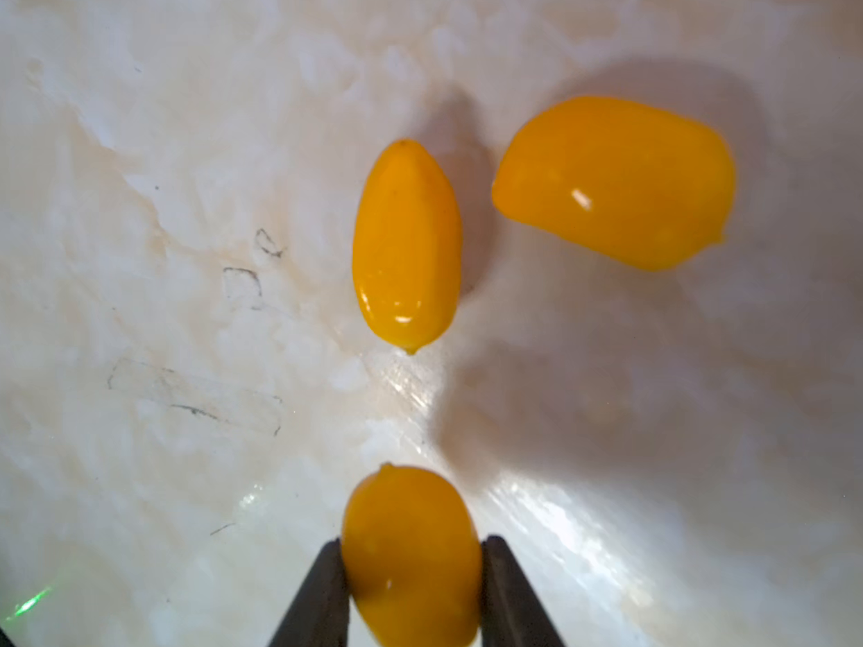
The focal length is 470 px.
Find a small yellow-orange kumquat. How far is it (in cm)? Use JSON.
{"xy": [412, 568], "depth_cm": 8.3}
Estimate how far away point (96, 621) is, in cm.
19.0
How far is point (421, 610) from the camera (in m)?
0.081
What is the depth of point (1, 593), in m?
0.214
